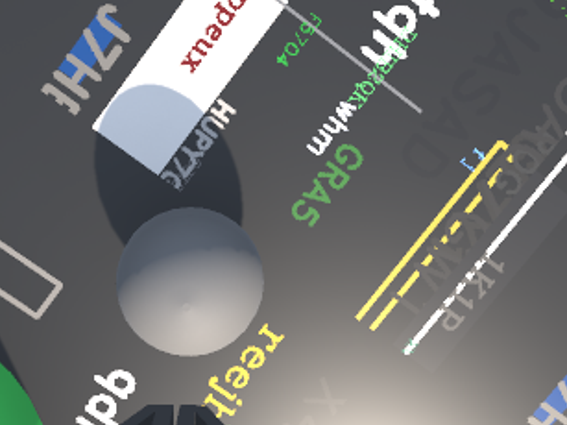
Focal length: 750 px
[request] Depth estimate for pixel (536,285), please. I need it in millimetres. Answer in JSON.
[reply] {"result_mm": 234}
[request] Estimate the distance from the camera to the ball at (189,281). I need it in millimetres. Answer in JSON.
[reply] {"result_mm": 185}
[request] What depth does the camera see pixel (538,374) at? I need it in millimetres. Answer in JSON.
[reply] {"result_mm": 241}
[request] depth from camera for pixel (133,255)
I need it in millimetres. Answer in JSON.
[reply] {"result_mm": 191}
